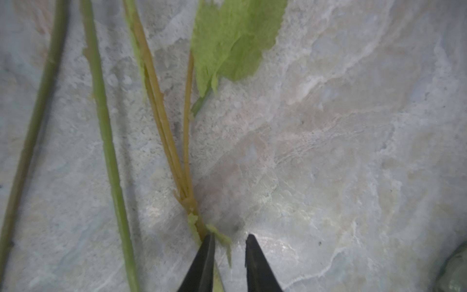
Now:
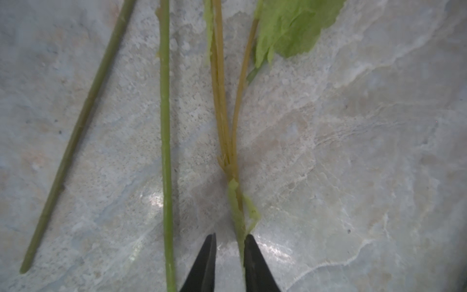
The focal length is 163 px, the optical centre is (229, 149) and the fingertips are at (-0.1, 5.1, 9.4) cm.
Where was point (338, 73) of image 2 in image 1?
[291, 89]
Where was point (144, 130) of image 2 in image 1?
[93, 172]
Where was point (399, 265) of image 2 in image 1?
[372, 268]
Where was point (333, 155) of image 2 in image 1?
[295, 171]
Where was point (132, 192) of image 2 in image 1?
[90, 237]
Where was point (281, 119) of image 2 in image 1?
[238, 143]
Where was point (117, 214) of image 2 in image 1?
[77, 262]
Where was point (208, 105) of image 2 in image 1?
[159, 138]
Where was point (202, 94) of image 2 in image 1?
[151, 127]
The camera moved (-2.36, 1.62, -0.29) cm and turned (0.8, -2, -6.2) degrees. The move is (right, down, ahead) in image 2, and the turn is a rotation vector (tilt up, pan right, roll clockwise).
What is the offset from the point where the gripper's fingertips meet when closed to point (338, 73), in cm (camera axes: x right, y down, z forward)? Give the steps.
In image 1: (291, 89)
Lens distortion: small
Corrected for the turn = (291, 89) rotated by (-0.8, 2, 6.2) degrees = (303, 98)
Parallax in x = 303 - 338 = -35 px
Pixels from centre = 303 - 229 = 74 px
Depth = (focal length * move right - pixels from centre * move ahead) / parallax = (163 * (-2.36) - 74 * (-0.29)) / (-35) = (-384.68 - (-21.46)) / (-35) = -363.22 / (-35) = 10.4 cm
Right of the camera ≈ 7.0 cm
Down from the camera ≈ -4.6 cm
From the fingertips = (right, down, depth) - fingertips = (7.0, -4.6, 10.4) - (-0.1, 5.1, 9.4) = (7.1, -9.7, 1.0) cm
Is that point where the fingertips would close? no
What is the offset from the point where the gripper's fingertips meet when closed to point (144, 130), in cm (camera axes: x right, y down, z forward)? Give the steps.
In image 1: (93, 172)
Lens distortion: small
Corrected for the turn = (93, 172) rotated by (-0.8, 2, 6.2) degrees = (100, 160)
Parallax in x = 100 - 144 = -44 px
Pixels from centre = 100 - 229 = -129 px
Depth = (focal length * move right - pixels from centre * move ahead) / parallax = (163 * (-2.36) - (-129) * (-0.29)) / (-44) = (-384.68 - 37.41) / (-44) = -422.09 / (-44) = 9.6 cm
Right of the camera = (x - centre x) * depth / focal length = (144 - 229) * 9.6 / 163 = -5.0 cm
Down from the camera = (y - centre y) * depth / focal length = (130 - 149) * 9.6 / 163 = -1.1 cm
From the fingertips = (right, down, depth) - fingertips = (-5.0, -1.1, 9.6) - (-0.1, 5.1, 9.4) = (-4.9, -6.2, 0.2) cm
Is that point where the fingertips would close? no
